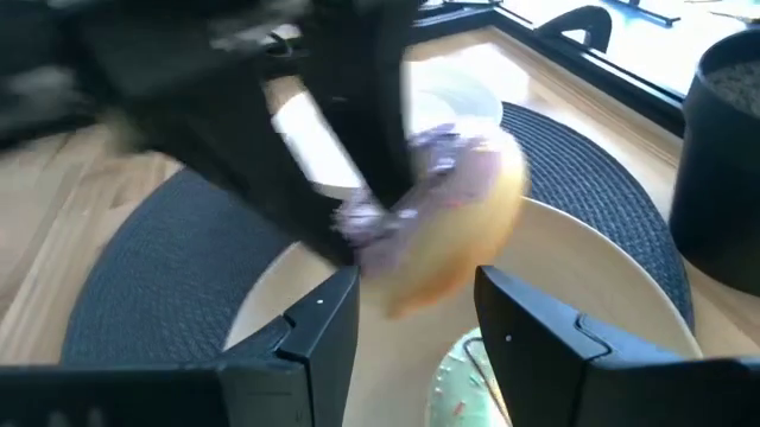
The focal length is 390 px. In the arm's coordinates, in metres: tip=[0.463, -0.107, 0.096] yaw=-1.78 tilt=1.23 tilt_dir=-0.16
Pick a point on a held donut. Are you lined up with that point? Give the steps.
Held donut: at (457, 231)
Spot straight below the gripper: (436, 386)
Error right in the image ~ 0.012 m
Error up in the image ~ 0.015 m
Image right, in the arm's axes = (cos(yaw), sin(yaw)) = (cos(-1.78), sin(-1.78)) = (-0.208, -0.978)
Image up, in the arm's axes = (-sin(yaw), cos(yaw)) = (0.978, -0.208)
Move = error right * image right + error up * image up = 0.012 * (-0.208, -0.978) + 0.015 * (0.978, -0.208) = (0.012, -0.015) m
Goal = tip + move = (0.463, -0.107) + (0.012, -0.015) = (0.475, -0.122) m
Distance to move = sqrt(0.012**2 + (-0.015)**2) = 0.019 m
Lined up (within 0.02 m)? 0.019 < 0.02, so yes
